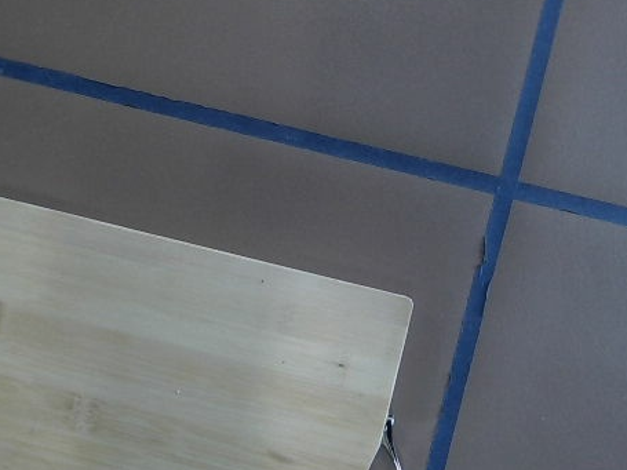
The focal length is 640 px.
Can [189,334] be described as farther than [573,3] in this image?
No

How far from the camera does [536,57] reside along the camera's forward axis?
36.2cm

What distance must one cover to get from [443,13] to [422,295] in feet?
0.519

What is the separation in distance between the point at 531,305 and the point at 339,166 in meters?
0.131

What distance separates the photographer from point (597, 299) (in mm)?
355

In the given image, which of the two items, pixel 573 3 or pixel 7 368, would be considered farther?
pixel 573 3

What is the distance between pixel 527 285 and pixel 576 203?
53 mm

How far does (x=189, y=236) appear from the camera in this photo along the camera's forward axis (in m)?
0.355

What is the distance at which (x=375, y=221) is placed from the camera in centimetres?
35.7

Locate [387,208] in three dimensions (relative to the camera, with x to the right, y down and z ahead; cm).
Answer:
(4.1, -1.4, 35.7)

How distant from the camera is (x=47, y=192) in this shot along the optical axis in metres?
0.356

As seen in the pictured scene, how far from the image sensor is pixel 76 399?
0.339 metres

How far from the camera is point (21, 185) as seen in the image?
0.356 meters

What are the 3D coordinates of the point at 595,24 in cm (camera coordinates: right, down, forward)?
(15.7, -11.7, 36.4)

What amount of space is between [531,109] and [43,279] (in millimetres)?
284

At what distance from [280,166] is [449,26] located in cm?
12.2

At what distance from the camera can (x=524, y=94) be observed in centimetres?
36.1

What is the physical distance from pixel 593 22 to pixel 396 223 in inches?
6.17

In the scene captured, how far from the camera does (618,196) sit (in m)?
0.358

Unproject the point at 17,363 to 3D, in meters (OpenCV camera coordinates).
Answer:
(-0.161, 0.070, 0.340)
